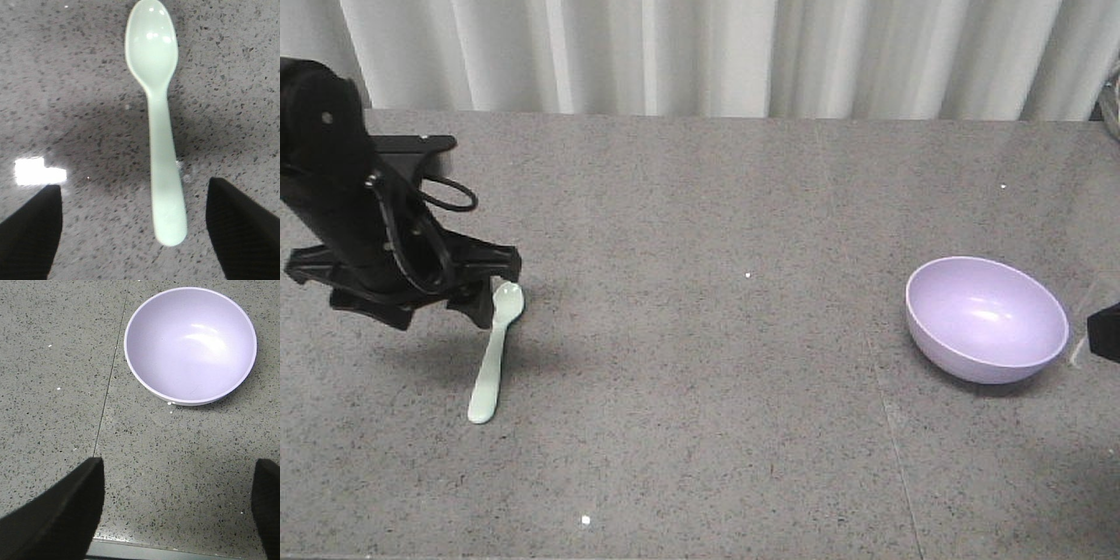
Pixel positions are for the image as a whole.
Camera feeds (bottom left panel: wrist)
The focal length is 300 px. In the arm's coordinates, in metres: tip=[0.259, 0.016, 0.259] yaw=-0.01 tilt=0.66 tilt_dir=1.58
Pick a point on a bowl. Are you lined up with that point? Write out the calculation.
Bowl: pixel (189, 345)
Where the gripper would land if lowered straight down: (179, 488)
Gap right in the picture ≈ 0.008 m
Gap up in the picture ≈ 0.163 m
Picture right, in the arm's axes = (cos(yaw), sin(yaw)) = (cos(-0.01), sin(-0.01)) = (1.000, -0.010)
Picture up, in the arm's axes = (-sin(yaw), cos(yaw)) = (0.010, 1.000)
Move = gap right × picture right + gap up × picture up = 0.008 × (1.000, -0.010) + 0.163 × (0.010, 1.000) = (0.010, 0.163) m
New position = tip + move = (0.259, 0.016) + (0.010, 0.163) = (0.269, 0.179) m
Length of the move = √(0.010² + 0.163²) = 0.163 m
Lined up (within 0.02 m)? 0.163 ≥ 0.02, so no
